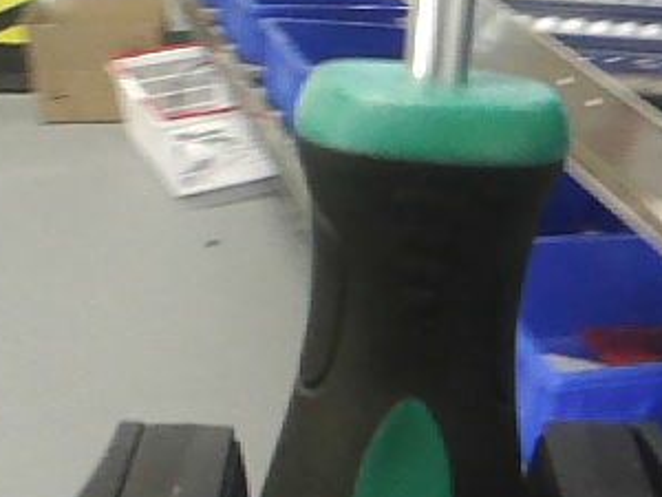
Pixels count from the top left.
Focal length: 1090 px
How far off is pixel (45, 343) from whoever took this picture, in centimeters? 216.9
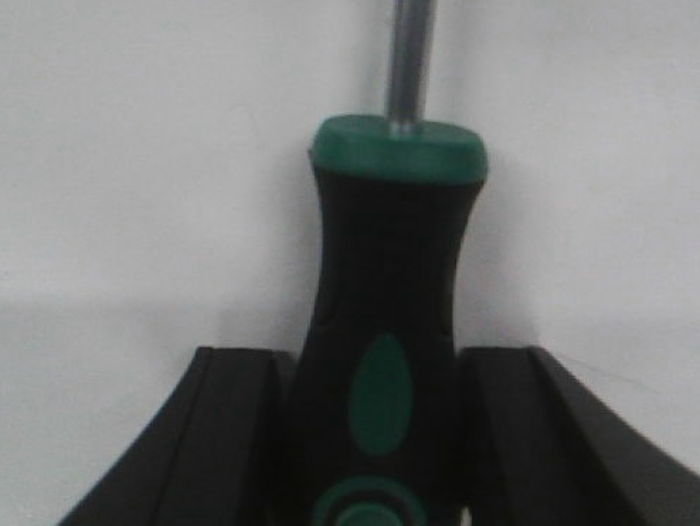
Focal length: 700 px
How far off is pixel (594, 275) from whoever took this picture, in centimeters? 12.1
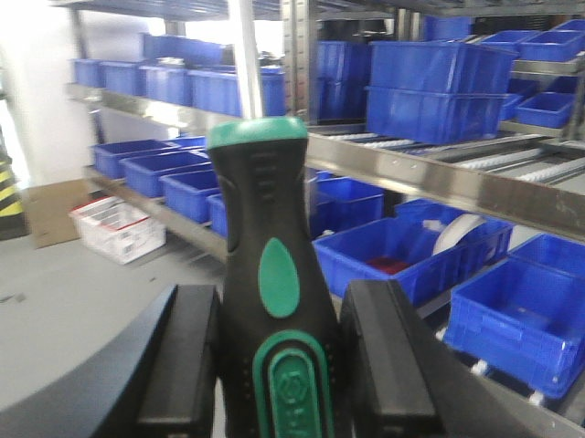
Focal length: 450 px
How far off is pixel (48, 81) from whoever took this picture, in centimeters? 275.9
